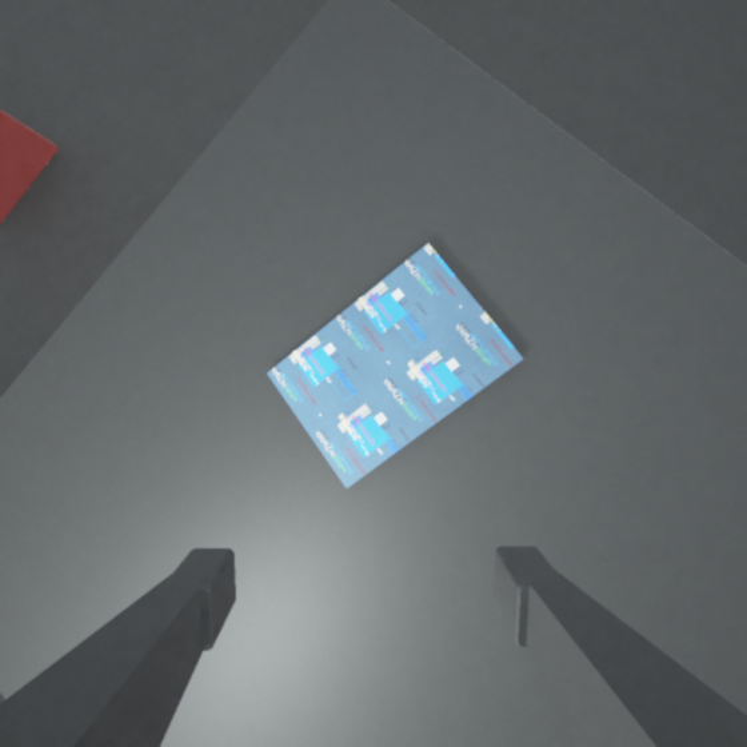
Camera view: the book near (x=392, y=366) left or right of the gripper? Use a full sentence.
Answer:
To line up with the book near (x=392, y=366), the gripper must shift right.
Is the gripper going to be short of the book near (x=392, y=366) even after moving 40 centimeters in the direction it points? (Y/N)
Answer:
N.
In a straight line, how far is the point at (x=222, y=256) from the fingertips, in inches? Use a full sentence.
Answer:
From the fingertips, the distance to the point at (x=222, y=256) comes to 15.6 inches.
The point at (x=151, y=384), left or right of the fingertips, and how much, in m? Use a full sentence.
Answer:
Measured left/right from the fingertips, the point at (x=151, y=384) sits 0.241 meters to the left.
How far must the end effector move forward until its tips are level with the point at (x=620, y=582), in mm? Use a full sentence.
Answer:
The forward offset of the point at (x=620, y=582) from the gripper's fingertips along the approach axis is 206 millimeters.
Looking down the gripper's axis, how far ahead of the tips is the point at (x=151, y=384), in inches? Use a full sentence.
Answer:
The gripper's remaining advance to be level with the point at (x=151, y=384) is 12.9 inches.
